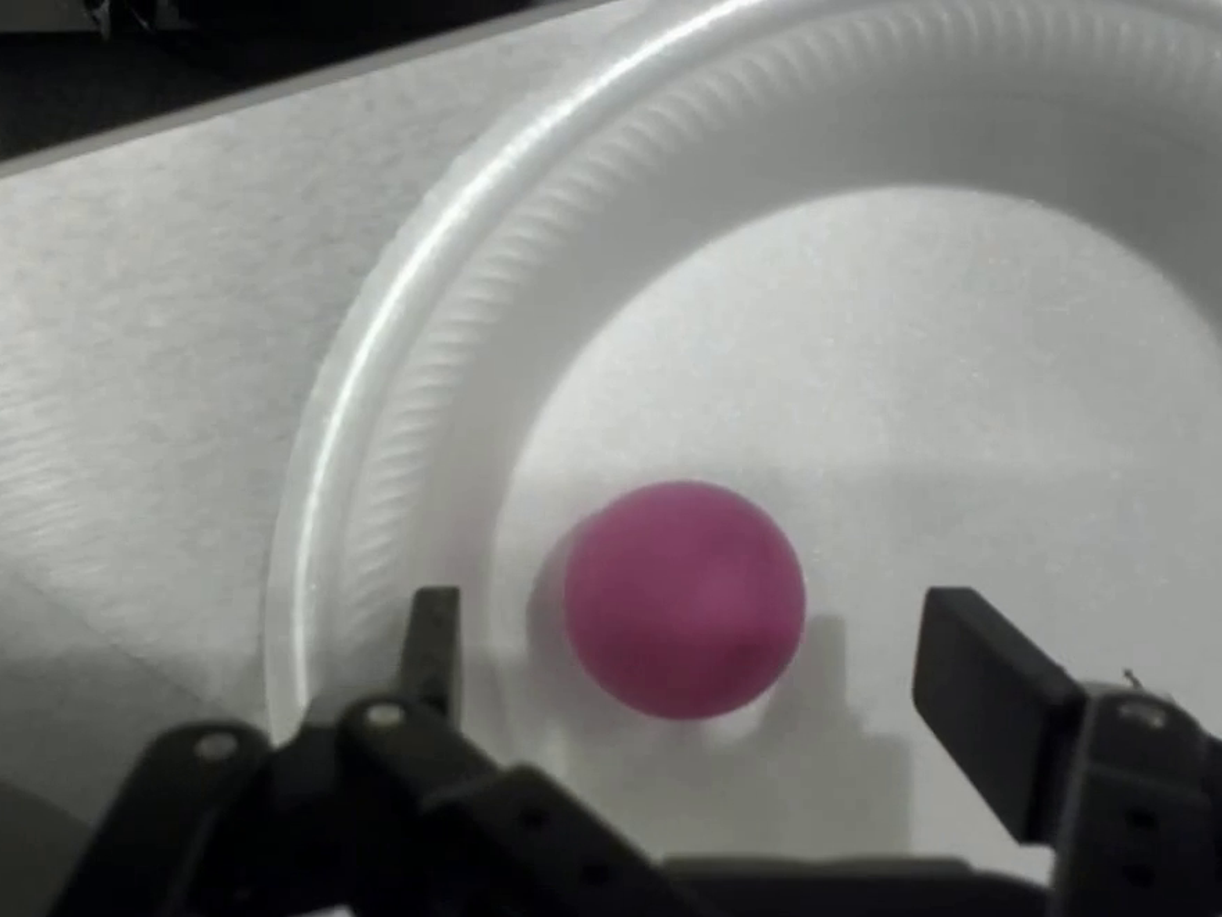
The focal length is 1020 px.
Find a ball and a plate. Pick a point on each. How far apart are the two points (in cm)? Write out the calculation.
Ball: at (683, 598), depth ≈ 17.0 cm
Plate: at (918, 305), depth ≈ 18.8 cm
Offset in the image plane ≈ 7.0 cm
Depth offset = 18.8 − 17.0 = 1.8 cm
Straight-line distance = √(offset in the image plane² + depth offset²) = √(7.0² + 1.8²) = 7.2 cm
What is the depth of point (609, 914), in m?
0.081
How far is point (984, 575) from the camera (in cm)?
20.0
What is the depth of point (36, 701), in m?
0.193
